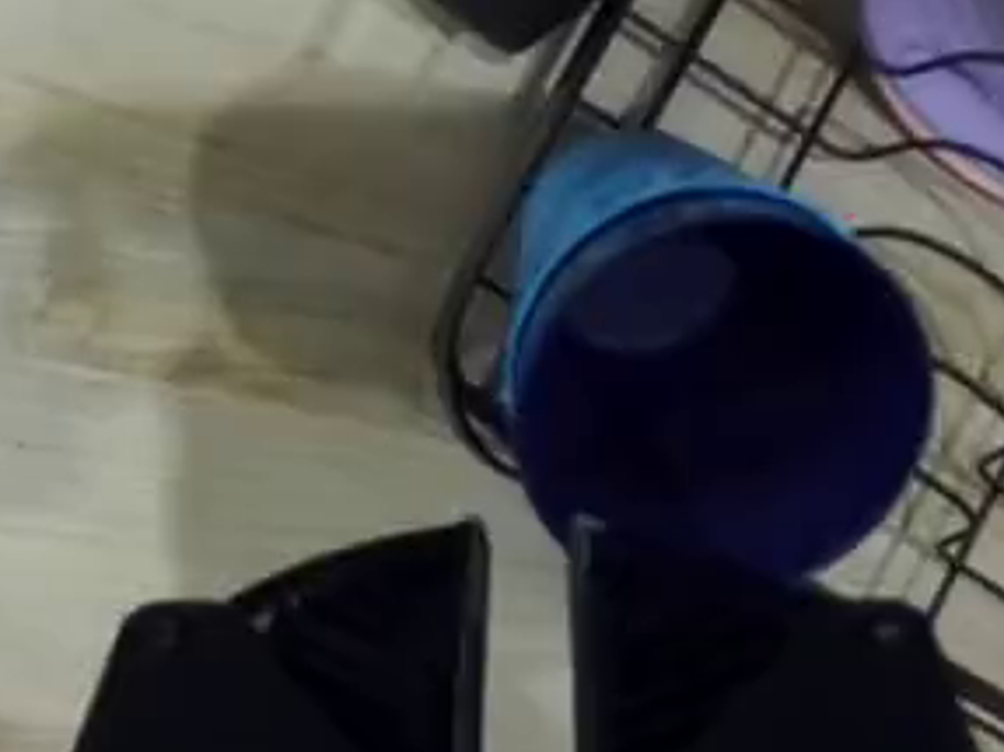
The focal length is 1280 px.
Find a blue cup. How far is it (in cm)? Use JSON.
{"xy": [722, 369], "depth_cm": 30.5}
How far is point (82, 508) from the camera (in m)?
0.327
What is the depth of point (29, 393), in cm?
32.0
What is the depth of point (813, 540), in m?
0.252
